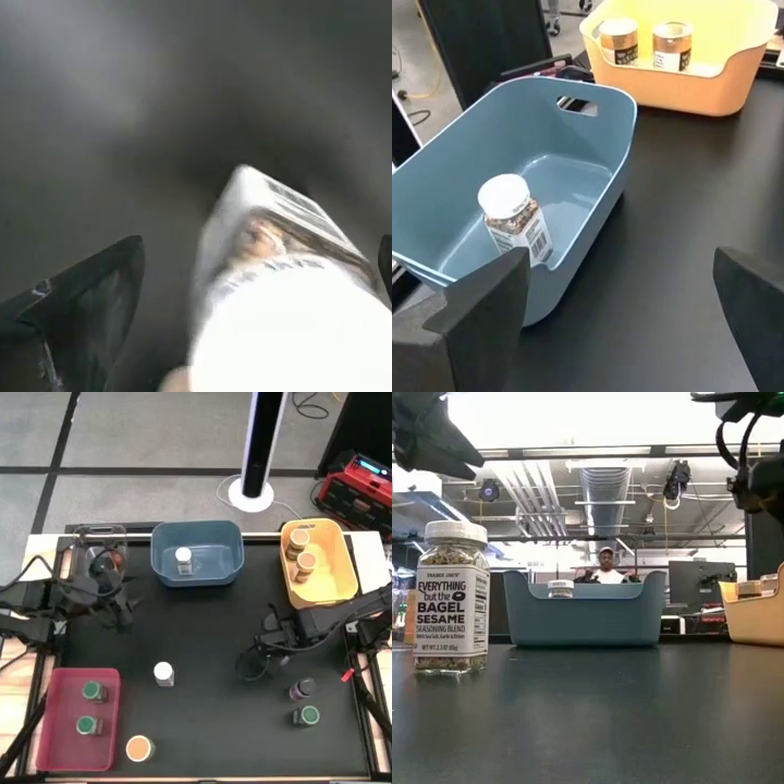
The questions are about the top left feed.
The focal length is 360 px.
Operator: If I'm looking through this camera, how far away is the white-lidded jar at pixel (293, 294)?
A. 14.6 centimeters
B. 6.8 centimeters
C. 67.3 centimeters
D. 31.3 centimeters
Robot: B.
